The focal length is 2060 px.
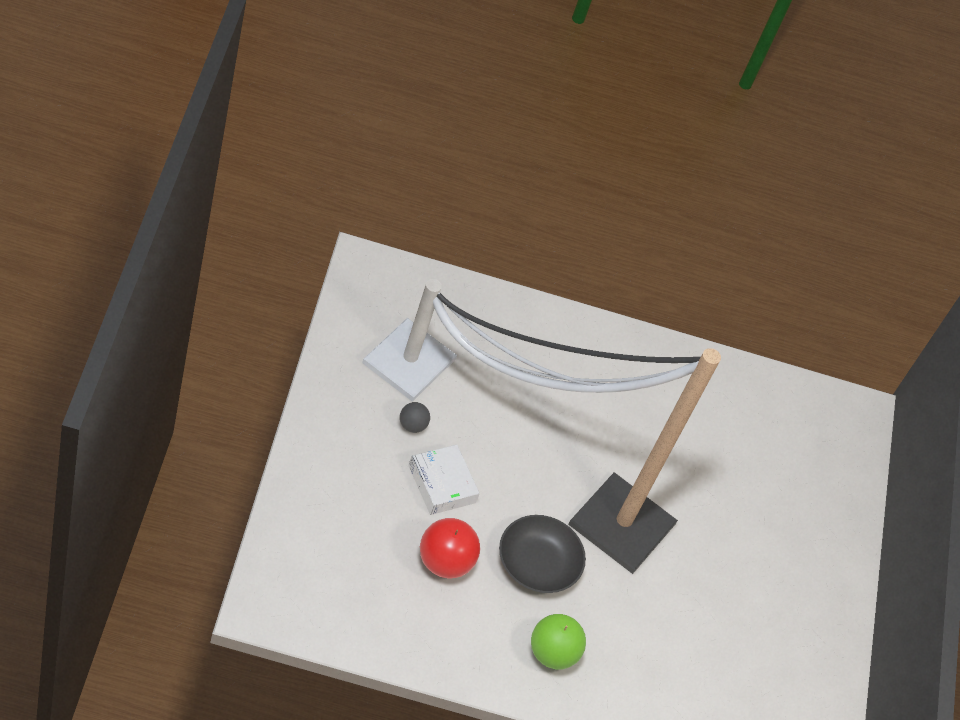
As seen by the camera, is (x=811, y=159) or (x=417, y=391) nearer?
(x=417, y=391)

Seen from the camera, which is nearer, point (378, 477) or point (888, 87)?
point (378, 477)

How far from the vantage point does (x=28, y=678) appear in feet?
10.712

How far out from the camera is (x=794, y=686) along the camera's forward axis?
9.068 feet

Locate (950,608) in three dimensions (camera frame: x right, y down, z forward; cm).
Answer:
(58.5, 30.9, 256.1)

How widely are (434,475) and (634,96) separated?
5.493 feet

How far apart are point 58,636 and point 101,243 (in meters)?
1.228

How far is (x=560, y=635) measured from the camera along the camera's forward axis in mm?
2657

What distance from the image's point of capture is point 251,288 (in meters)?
3.787

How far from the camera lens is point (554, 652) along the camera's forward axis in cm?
265.4

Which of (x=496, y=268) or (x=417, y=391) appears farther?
(x=496, y=268)

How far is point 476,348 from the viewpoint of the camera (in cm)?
280.8

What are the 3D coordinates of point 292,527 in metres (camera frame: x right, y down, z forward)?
(-0.250, 0.223, 2.739)

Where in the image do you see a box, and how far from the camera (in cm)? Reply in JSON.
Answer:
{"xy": [443, 479], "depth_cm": 280.0}

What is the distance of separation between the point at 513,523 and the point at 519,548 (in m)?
0.035

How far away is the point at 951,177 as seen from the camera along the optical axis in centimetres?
433.2

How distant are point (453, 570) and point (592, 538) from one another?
0.223m

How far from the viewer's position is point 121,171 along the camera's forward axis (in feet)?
12.719
